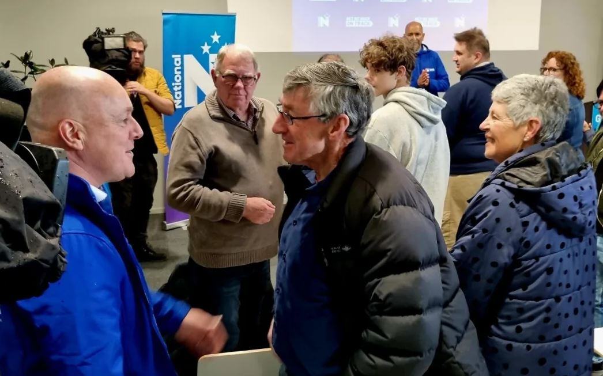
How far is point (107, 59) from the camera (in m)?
2.72
